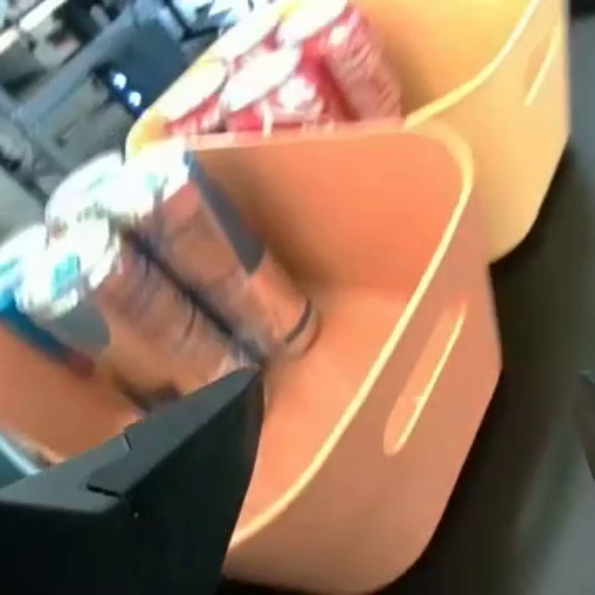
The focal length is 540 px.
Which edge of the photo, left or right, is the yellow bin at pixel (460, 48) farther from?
left
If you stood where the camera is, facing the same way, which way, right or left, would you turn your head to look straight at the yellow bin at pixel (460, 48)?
right
